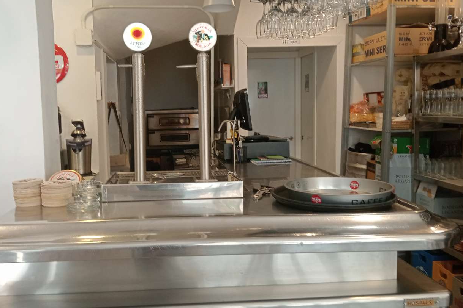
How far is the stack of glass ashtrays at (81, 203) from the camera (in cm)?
147.0
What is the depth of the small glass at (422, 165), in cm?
350.0
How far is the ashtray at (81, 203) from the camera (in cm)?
147.0
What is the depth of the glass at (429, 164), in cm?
344.0
